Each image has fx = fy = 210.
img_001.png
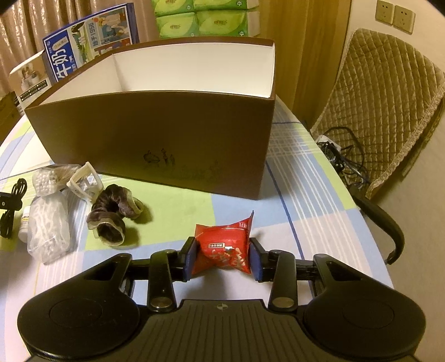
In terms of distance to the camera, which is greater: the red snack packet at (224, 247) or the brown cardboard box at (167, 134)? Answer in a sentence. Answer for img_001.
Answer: Of the red snack packet at (224, 247) and the brown cardboard box at (167, 134), the one farther from the camera is the brown cardboard box.
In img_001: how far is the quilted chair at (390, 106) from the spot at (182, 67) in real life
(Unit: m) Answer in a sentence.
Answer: The real-world distance between the spot at (182, 67) and the quilted chair at (390, 106) is approximately 0.589 meters.
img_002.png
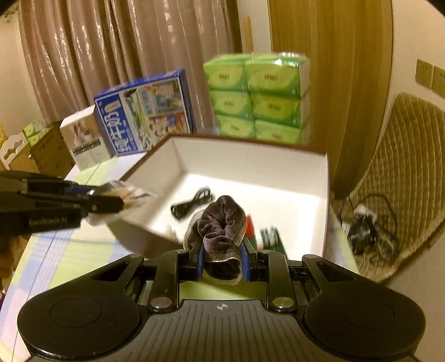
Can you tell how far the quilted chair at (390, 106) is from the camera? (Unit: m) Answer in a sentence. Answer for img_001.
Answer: The quilted chair at (390, 106) lies at roughly 0.433 meters from the camera.
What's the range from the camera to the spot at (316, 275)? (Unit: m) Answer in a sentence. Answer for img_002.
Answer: The spot at (316, 275) lies at roughly 0.070 meters from the camera.
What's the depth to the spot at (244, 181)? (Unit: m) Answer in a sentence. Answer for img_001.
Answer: Measured from the camera, the spot at (244, 181) is 0.201 meters away.
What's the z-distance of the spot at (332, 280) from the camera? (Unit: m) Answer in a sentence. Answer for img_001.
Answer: The spot at (332, 280) lies at roughly 0.064 meters from the camera.
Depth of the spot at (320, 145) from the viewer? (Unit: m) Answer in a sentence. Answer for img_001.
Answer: The depth of the spot at (320, 145) is 0.651 meters.
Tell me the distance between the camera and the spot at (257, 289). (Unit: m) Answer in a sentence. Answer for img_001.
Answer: The spot at (257, 289) is at a depth of 0.164 meters.
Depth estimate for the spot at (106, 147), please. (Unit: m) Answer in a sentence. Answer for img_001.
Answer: The scene depth at the spot at (106, 147) is 0.206 meters.
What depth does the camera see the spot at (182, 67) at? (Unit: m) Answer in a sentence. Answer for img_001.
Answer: The estimated depth of the spot at (182, 67) from the camera is 0.345 meters.
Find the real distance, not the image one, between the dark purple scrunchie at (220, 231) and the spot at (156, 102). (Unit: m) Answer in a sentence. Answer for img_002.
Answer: Between the dark purple scrunchie at (220, 231) and the spot at (156, 102), the distance is 0.513 meters.
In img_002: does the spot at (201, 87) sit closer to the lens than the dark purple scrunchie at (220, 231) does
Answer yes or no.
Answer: no
